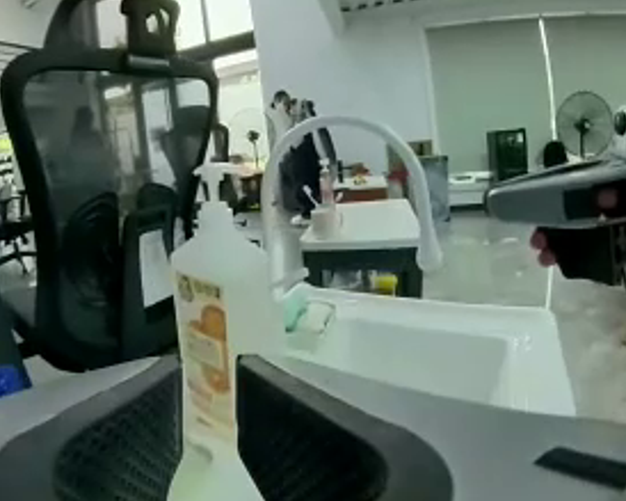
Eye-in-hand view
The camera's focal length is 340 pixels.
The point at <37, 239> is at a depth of 1.7ft.
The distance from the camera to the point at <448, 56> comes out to 14.7ft.
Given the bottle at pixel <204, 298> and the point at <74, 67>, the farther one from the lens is the point at <74, 67>.
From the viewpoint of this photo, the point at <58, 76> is 1.4ft away.
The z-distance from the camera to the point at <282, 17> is 14.2ft.
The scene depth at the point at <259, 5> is 14.1ft.
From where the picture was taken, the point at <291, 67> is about 15.0ft away.
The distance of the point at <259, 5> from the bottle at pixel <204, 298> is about 17.8ft.
